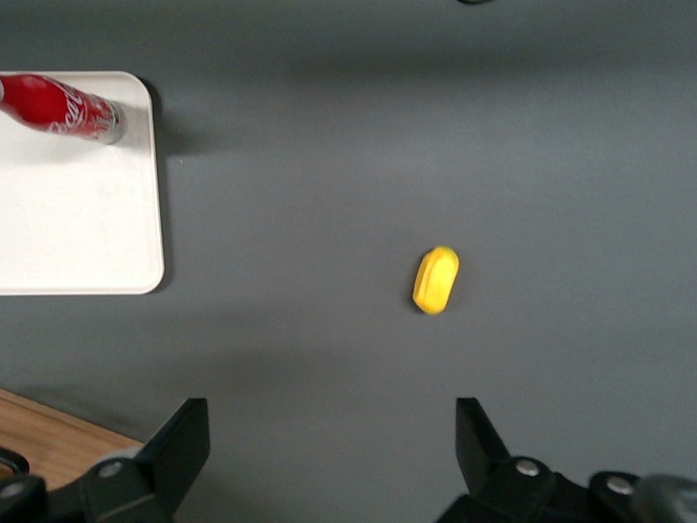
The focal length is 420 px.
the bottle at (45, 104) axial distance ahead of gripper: 23.8 centimetres.
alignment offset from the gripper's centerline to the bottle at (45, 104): 26.7 centimetres left / 16.5 centimetres up.
